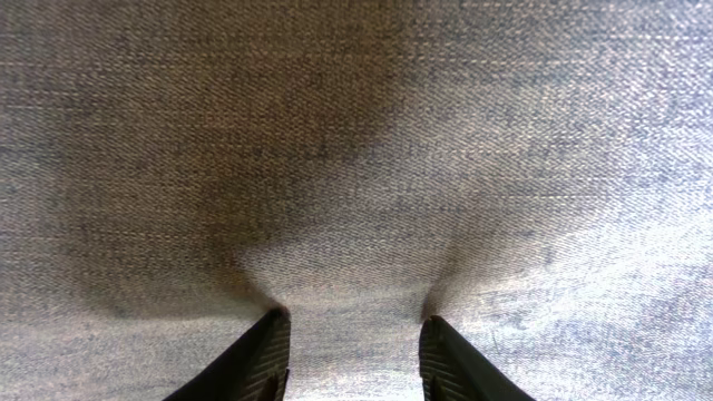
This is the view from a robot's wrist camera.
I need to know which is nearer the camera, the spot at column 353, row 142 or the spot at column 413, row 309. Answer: The spot at column 353, row 142.
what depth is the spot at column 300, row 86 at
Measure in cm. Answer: 6.4 centimeters.
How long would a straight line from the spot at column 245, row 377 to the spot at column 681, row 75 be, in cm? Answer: 9.3 centimeters.
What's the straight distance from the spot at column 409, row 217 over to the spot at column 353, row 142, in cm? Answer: 2.2 centimeters.
